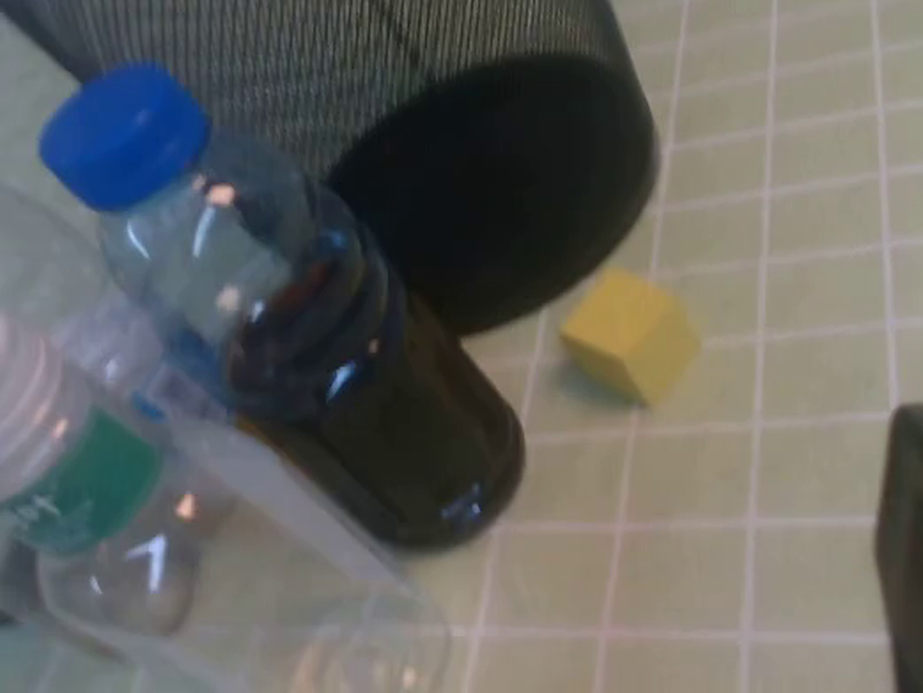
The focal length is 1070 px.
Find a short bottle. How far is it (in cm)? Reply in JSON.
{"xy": [254, 272], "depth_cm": 31.6}
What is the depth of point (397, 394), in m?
0.364
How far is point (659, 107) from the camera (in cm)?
54.5
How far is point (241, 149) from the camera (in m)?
0.312
